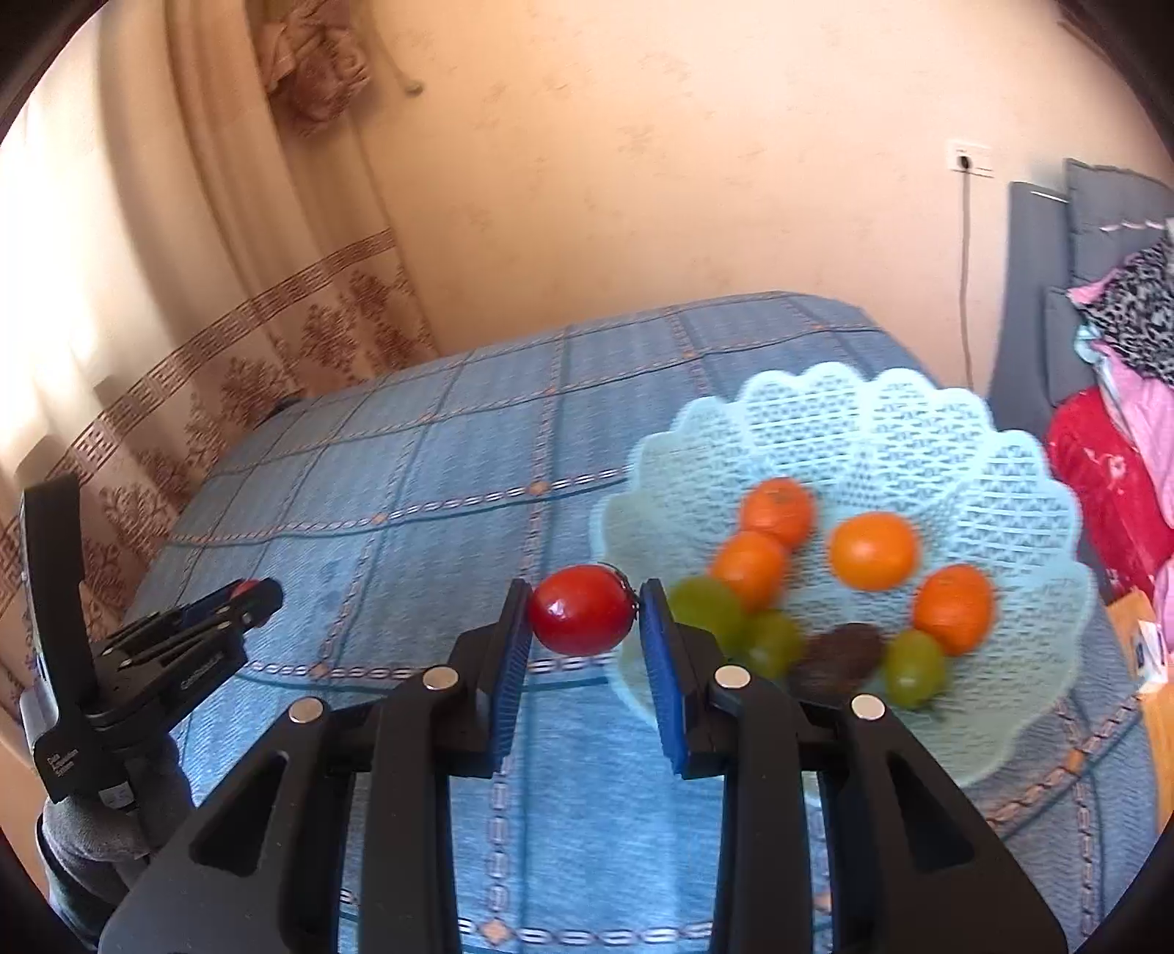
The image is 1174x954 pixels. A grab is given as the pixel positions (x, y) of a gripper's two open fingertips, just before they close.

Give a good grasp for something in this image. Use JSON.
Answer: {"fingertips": [[792, 562], [936, 582]]}

